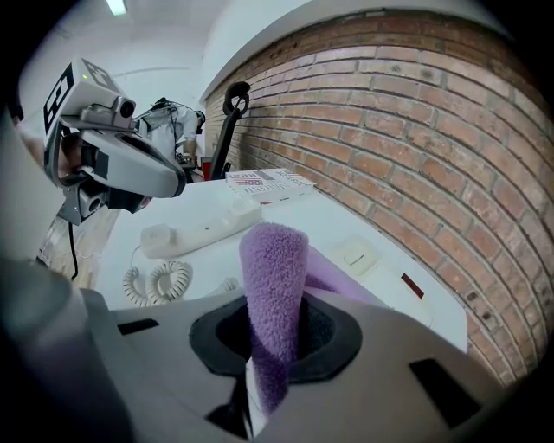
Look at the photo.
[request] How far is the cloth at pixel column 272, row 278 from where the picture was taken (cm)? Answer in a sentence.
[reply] The cloth at pixel column 272, row 278 has a depth from the camera of 7cm.
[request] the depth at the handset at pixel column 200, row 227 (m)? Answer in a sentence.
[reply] The distance from the camera to the handset at pixel column 200, row 227 is 0.20m.
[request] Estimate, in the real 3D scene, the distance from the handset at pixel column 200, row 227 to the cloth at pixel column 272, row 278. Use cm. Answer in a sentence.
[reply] Taking depth into account, the handset at pixel column 200, row 227 and the cloth at pixel column 272, row 278 are 18cm apart.
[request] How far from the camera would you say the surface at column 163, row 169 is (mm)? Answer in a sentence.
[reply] The surface at column 163, row 169 has a depth from the camera of 79mm.
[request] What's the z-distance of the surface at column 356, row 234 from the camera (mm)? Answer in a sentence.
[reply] The surface at column 356, row 234 sits 296mm from the camera.
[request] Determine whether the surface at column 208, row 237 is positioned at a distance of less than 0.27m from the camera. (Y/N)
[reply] Y
